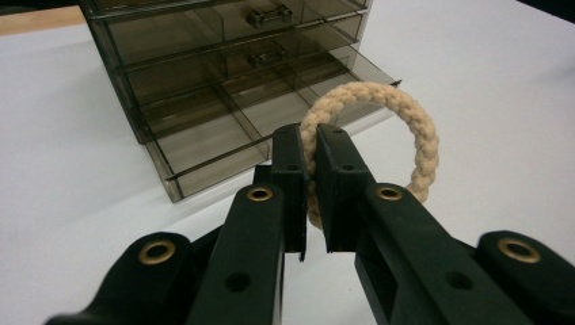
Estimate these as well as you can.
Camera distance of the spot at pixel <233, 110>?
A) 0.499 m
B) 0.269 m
B)
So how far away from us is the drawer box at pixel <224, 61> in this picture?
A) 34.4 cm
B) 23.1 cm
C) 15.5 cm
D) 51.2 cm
B)
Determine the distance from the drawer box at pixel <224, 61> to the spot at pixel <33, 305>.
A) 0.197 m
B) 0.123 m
A)
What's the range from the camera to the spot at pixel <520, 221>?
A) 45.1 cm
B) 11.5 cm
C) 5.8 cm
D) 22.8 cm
D)
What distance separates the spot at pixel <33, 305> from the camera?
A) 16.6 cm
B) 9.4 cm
A)
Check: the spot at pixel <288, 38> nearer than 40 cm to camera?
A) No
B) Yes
B)
